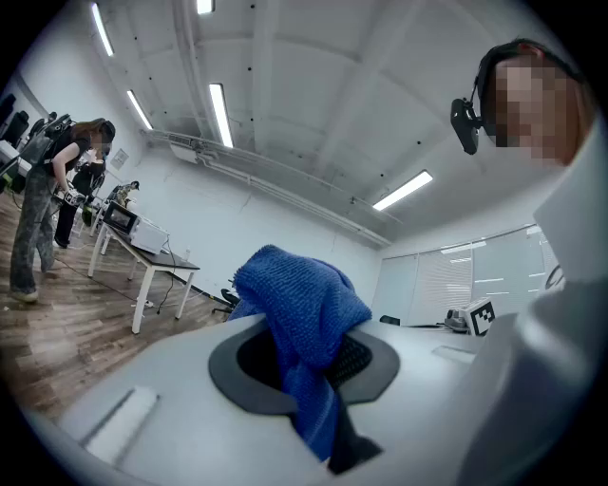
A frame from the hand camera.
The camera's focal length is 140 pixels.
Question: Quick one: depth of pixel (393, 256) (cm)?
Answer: Around 312.9 centimeters

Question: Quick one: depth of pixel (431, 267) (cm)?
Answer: Around 211.1 centimeters

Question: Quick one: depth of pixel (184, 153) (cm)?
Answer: Around 274.0 centimeters

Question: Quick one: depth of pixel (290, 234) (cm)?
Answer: Around 344.9 centimeters

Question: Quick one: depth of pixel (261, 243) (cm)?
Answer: Around 325.7 centimeters

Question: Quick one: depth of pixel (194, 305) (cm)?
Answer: Around 201.4 centimeters

